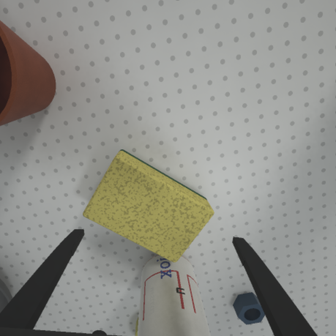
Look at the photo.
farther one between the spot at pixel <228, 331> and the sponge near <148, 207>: The spot at pixel <228, 331>.
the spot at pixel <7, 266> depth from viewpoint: 239 millimeters.
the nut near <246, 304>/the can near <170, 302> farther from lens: The nut.
